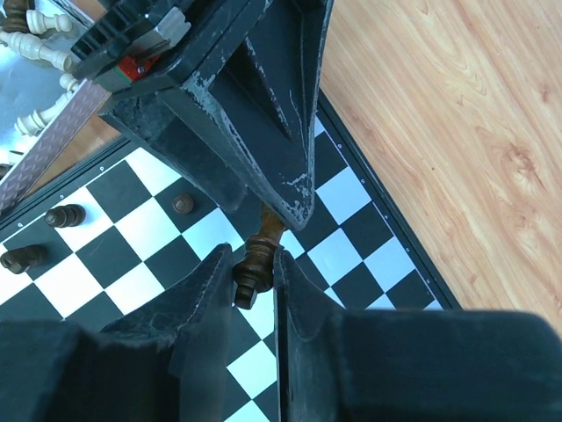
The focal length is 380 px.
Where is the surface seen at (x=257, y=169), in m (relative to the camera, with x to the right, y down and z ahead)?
(-0.008, -0.014, 0.130)

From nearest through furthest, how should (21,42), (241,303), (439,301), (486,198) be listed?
(241,303)
(21,42)
(439,301)
(486,198)

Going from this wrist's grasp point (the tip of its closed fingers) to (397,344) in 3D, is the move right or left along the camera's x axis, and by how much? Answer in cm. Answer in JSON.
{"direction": "right", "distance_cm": 2.1}

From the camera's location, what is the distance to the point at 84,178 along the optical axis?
27.3 centimetres

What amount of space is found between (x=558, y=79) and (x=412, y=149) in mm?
172

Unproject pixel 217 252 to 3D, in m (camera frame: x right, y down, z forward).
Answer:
(-0.022, 0.014, 0.127)

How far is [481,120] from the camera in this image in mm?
363

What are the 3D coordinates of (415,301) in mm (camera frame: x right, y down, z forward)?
(118, 80, 335)

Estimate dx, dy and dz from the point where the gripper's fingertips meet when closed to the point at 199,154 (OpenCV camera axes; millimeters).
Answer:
(-27, -44, 29)

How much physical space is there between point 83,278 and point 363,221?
0.738 ft

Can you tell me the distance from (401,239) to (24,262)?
0.941 feet

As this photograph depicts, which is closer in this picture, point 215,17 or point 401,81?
point 215,17

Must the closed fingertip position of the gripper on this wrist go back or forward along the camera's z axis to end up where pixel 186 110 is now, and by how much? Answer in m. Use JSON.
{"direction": "back", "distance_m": 0.043}

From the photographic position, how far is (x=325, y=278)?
0.32 meters

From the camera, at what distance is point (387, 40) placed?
339 millimetres

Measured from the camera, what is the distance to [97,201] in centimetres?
27.5

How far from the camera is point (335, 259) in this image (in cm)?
31.7

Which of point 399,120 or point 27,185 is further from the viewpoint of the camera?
point 399,120

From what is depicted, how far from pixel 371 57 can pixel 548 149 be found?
205 mm

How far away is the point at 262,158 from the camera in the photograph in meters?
0.13

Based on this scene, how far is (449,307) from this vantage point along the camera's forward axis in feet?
1.13

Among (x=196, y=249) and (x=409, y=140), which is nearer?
(x=196, y=249)

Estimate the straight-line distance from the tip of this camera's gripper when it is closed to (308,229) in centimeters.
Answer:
16.5

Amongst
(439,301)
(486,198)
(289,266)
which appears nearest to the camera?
(289,266)

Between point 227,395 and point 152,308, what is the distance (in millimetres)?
24

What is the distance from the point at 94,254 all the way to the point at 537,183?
41.2 centimetres

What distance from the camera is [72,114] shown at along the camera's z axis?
25.9 centimetres
